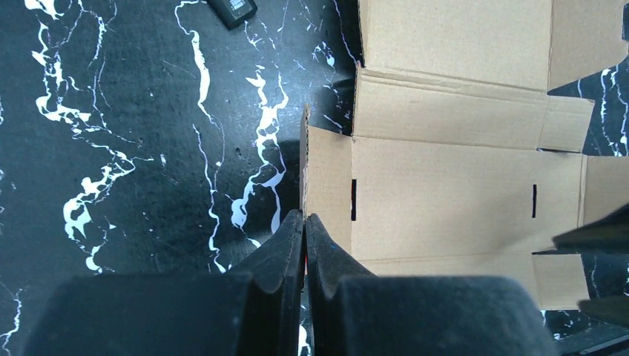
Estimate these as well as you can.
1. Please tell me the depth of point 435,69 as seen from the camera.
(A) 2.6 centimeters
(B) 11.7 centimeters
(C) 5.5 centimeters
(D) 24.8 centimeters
D
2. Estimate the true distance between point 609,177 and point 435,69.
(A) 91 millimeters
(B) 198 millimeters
B
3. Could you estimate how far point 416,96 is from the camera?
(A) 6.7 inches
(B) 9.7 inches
B
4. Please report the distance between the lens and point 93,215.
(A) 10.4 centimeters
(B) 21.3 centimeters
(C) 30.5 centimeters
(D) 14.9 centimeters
B
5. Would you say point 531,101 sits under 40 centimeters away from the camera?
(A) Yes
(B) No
A
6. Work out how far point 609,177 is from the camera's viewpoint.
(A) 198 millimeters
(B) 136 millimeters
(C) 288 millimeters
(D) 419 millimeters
C
